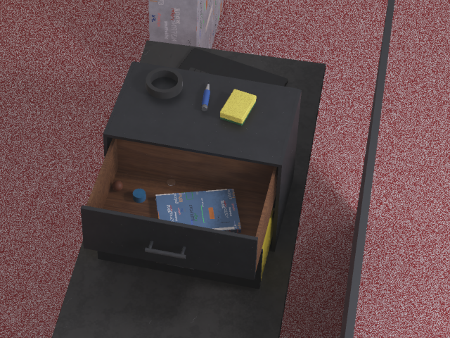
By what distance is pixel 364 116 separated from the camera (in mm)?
5107

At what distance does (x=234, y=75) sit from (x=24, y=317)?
3.525 ft

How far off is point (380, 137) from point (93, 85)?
1.136m

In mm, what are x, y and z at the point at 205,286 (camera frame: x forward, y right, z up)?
(3590, -52, -320)

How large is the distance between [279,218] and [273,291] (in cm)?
20.4

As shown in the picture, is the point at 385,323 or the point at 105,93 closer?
the point at 385,323

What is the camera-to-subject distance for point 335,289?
4.514m

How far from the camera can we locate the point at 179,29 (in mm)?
4828

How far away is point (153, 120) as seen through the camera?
11.593 feet

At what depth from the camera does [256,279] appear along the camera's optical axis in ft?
11.645

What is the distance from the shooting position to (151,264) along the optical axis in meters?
3.599

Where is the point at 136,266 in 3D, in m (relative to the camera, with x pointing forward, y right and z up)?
(3.633, -0.244, -0.267)

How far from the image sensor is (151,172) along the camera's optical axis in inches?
142.53

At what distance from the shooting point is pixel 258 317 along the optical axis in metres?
3.524

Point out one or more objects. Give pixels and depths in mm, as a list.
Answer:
- marker (205, 98): 3573 mm
- book (201, 209): 3518 mm

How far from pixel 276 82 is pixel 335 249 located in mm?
774

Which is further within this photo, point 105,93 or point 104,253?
point 105,93

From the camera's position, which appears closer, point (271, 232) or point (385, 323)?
point (271, 232)
